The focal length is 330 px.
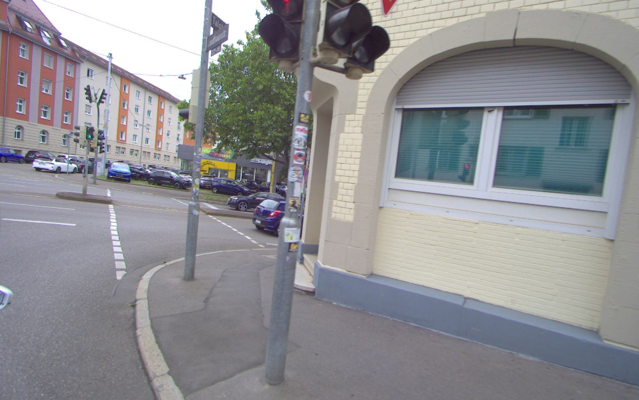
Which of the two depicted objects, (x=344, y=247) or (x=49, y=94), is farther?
(x=49, y=94)

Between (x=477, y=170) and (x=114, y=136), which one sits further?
(x=114, y=136)

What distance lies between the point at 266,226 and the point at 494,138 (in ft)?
33.9

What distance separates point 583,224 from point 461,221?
109cm

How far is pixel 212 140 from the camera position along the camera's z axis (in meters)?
27.4

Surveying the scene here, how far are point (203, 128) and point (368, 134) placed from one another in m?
2.54

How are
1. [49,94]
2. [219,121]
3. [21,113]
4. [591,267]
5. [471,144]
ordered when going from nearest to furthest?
[591,267] → [471,144] → [219,121] → [21,113] → [49,94]

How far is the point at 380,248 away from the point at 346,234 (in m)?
0.47

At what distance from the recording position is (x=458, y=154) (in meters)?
3.80

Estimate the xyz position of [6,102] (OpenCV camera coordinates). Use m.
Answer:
(-38.16, -12.39, 39.91)

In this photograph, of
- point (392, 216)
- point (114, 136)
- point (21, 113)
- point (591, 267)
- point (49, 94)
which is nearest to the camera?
point (591, 267)

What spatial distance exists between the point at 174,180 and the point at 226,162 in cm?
1203

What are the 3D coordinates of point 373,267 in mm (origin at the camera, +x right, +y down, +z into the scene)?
(680, 731, 4244)

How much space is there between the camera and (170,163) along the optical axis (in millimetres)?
76996

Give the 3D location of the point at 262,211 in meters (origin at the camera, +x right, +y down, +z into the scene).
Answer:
(-2.36, 0.09, 13.26)

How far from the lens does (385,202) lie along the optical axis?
4202mm

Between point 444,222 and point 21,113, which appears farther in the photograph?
point 21,113

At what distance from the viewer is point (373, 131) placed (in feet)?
13.2

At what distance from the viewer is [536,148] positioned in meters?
3.41

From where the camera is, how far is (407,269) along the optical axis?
403cm

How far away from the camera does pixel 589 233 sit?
3.15 metres

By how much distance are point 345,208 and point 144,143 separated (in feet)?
240

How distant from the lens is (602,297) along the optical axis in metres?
3.08
